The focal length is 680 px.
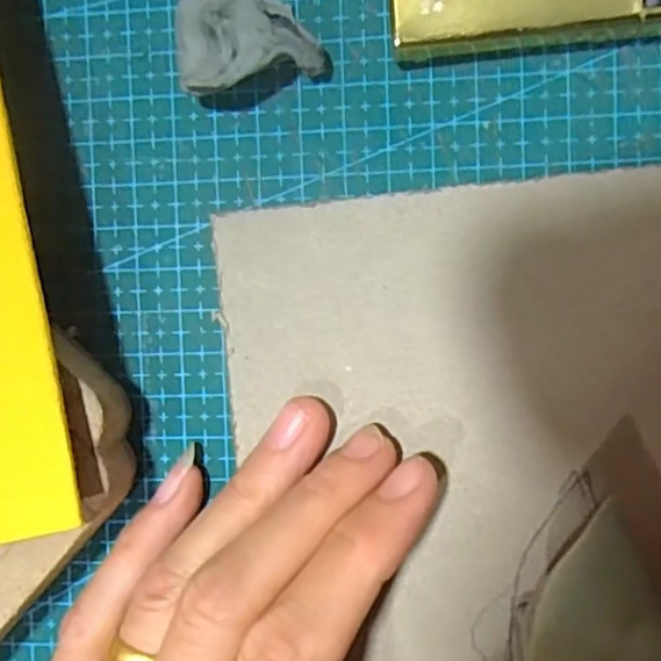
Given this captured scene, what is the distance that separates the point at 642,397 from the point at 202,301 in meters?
0.103

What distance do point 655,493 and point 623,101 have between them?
87mm

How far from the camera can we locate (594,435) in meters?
0.150

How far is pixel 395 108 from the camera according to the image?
15.5 cm

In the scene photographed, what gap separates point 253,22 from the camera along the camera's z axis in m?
0.144

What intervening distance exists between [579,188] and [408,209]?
0.038 m

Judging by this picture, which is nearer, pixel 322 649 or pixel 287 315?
pixel 322 649

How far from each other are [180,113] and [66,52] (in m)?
0.031

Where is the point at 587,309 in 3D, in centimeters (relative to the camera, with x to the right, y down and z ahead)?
(5.7, -0.5, 15.0)

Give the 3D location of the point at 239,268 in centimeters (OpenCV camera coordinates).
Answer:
(-2.1, -1.4, 15.8)

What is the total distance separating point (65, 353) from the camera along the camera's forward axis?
0.482ft

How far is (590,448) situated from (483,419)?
24mm

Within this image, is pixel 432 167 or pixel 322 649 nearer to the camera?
pixel 322 649

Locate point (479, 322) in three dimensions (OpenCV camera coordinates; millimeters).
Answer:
(34, -2, 153)

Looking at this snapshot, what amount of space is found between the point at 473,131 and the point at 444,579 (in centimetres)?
10.2

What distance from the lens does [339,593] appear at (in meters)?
0.126

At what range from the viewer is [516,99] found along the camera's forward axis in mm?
151

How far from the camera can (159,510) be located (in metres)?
0.155

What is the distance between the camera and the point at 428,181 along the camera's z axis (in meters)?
0.155

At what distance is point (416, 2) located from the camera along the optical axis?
0.469ft
